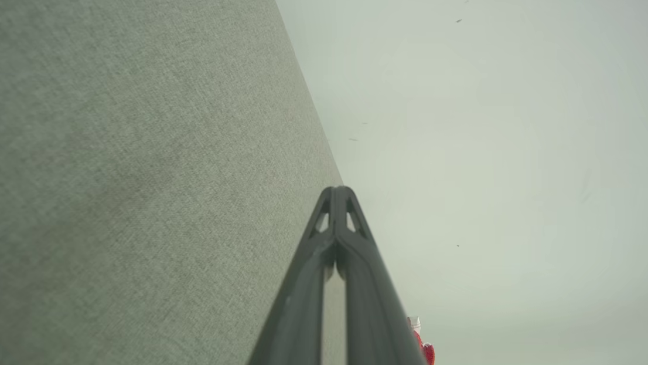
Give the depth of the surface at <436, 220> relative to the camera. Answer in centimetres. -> 70.1 cm from the camera.
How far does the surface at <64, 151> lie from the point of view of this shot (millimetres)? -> 101 mm, roughly.
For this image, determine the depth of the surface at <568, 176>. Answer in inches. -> 22.5 in, roughly.
